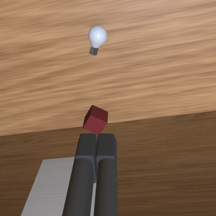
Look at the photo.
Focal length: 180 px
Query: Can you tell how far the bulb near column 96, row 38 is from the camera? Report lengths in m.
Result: Approximately 0.285 m.
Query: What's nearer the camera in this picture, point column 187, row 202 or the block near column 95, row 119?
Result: The block near column 95, row 119.
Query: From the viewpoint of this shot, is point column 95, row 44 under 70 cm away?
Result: Yes.
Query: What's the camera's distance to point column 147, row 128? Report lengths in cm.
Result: Approximately 137.5 cm.
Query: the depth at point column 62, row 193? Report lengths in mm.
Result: Approximately 1325 mm.
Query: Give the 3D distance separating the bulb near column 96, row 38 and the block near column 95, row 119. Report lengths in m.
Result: Approximately 0.161 m.
